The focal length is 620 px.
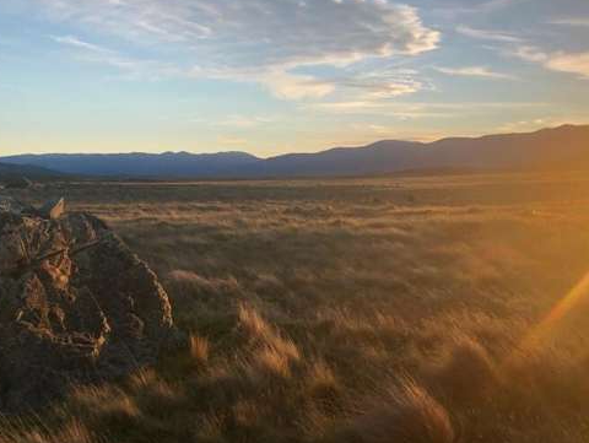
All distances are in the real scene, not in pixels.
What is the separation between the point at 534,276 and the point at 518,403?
9.34 meters

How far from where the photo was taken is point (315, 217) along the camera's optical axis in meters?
33.3

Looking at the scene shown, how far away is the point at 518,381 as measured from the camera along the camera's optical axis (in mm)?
6369

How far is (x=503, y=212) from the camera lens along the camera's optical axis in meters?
35.2

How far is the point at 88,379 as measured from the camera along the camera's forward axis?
22.4 feet

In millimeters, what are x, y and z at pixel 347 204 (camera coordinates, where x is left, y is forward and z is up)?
(-4152, 48109, 1288)

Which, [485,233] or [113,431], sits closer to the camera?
[113,431]

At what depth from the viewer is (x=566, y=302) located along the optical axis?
11.6 metres

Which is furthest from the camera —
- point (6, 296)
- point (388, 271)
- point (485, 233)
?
point (485, 233)

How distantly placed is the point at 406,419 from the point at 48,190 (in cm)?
6598

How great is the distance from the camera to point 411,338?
8.30 metres

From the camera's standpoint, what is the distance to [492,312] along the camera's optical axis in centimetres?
1062

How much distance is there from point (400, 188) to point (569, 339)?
71.0 meters

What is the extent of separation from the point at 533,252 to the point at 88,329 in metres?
14.7

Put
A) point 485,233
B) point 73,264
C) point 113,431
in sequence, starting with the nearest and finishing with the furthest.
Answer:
point 113,431 < point 73,264 < point 485,233

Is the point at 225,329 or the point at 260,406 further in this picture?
the point at 225,329

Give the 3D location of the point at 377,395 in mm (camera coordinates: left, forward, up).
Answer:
(-788, 5767, -1657)

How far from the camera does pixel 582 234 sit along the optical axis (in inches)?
854

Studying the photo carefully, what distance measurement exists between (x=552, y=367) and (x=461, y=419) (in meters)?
1.86

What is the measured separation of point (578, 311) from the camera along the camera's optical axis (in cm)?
1082

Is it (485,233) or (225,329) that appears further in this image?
(485,233)

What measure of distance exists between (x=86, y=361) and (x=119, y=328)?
960mm

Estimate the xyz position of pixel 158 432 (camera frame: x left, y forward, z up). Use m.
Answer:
(1.24, 5.61, -1.93)
